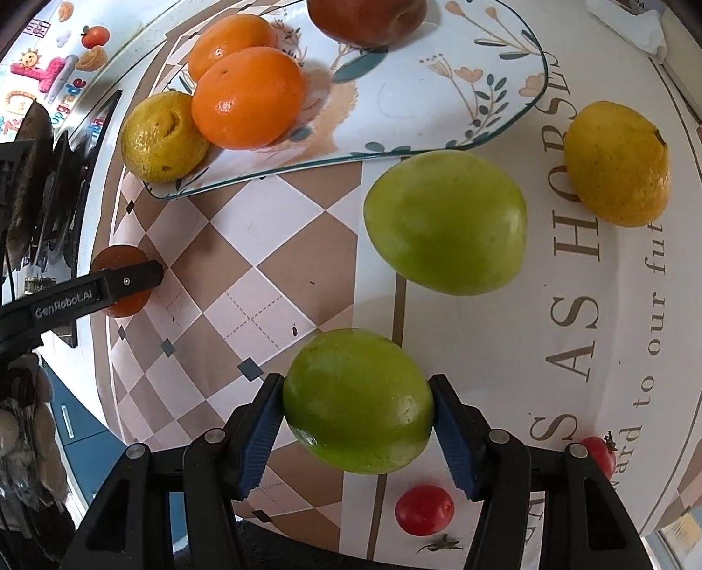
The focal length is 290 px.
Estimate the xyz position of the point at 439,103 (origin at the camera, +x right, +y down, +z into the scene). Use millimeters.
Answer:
(44, -92, 119)

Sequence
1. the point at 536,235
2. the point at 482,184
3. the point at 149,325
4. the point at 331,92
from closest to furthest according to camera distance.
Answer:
the point at 482,184 < the point at 536,235 < the point at 331,92 < the point at 149,325

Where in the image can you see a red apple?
[365,11]

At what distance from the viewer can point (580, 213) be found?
10.5 centimetres

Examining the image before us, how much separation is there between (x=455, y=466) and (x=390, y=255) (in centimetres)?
7.2

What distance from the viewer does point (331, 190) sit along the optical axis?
145 millimetres

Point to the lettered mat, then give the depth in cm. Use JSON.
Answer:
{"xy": [591, 315], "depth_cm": 10.2}

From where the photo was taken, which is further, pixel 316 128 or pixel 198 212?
pixel 198 212

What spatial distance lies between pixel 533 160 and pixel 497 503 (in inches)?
5.67

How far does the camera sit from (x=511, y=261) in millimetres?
84

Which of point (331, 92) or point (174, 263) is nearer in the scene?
point (331, 92)

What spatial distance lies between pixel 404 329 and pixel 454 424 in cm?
6.1

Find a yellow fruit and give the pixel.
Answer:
(616, 163)

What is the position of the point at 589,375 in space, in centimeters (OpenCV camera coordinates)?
(11.8, 4.2, 10.1)

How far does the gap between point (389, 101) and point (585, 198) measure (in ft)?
0.35

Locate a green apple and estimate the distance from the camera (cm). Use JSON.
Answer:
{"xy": [357, 400], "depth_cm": 8.2}

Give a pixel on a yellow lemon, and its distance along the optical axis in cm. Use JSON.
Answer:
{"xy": [164, 137], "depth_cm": 11.8}

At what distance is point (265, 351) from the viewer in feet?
0.50

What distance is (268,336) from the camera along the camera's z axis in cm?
15.3

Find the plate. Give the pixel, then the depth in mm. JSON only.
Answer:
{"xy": [404, 114], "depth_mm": 125}

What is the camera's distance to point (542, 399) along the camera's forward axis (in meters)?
0.11

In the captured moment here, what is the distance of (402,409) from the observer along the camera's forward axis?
82 mm

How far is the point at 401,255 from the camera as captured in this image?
0.09 m
